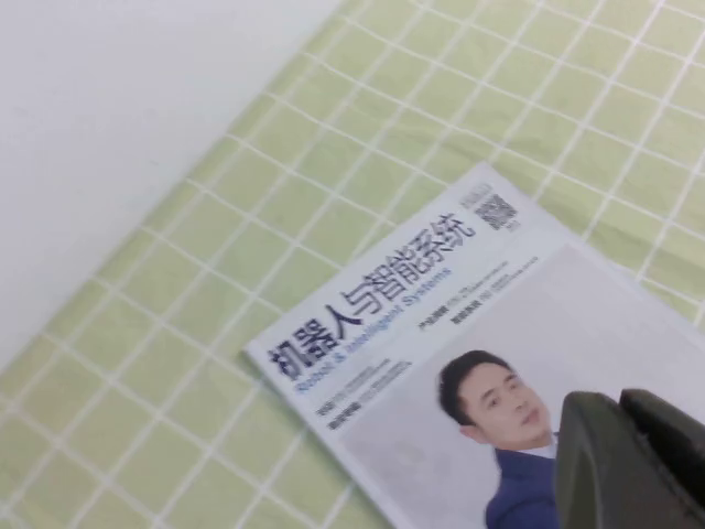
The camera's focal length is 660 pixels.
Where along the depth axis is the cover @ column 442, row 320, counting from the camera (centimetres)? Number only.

44.2

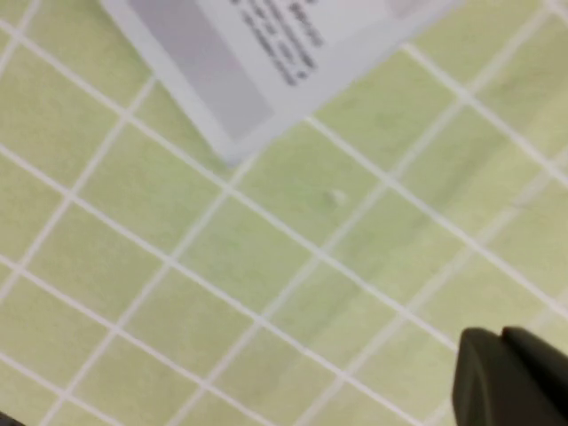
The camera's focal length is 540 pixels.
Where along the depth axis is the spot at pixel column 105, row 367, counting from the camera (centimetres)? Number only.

24.7

